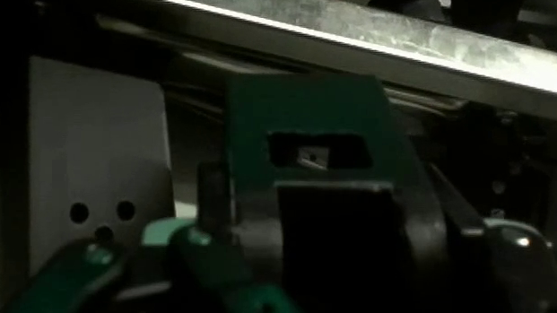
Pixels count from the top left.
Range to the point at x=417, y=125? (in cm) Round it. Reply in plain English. The point at x=417, y=125 lies at roughly 27 cm from the camera.
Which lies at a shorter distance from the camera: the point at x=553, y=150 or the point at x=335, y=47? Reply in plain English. In the comparison between the point at x=553, y=150 and the point at x=335, y=47, the closer to the camera is the point at x=335, y=47.
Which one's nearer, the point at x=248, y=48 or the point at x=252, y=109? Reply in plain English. Weighing the point at x=248, y=48 against the point at x=252, y=109 for camera distance, the nearer is the point at x=252, y=109.
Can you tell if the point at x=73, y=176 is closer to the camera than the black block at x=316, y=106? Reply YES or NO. NO
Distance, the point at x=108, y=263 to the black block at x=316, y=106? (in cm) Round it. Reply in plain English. The segment joining the point at x=108, y=263 and the black block at x=316, y=106 has a length of 7 cm.
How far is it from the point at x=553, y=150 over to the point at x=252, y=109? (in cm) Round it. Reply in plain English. The distance of the point at x=553, y=150 from the point at x=252, y=109 is about 17 cm.
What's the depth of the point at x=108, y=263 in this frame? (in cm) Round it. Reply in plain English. Seen from the camera, the point at x=108, y=263 lies at a depth of 11 cm.
